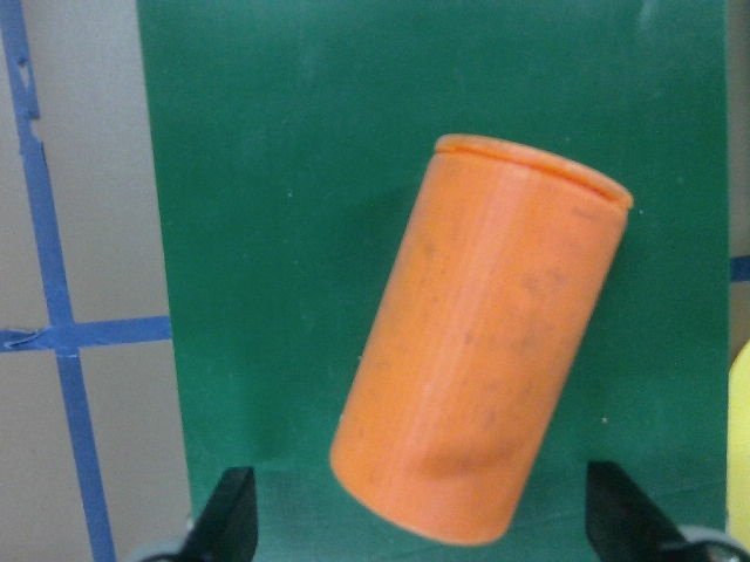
Determine the left-right offset of the orange cylinder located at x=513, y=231 from the fingertips. -> right by 16 mm
In the wrist camera's image, what's the vertical gap between the orange cylinder and the gripper's pointing direction? -> up by 73 mm
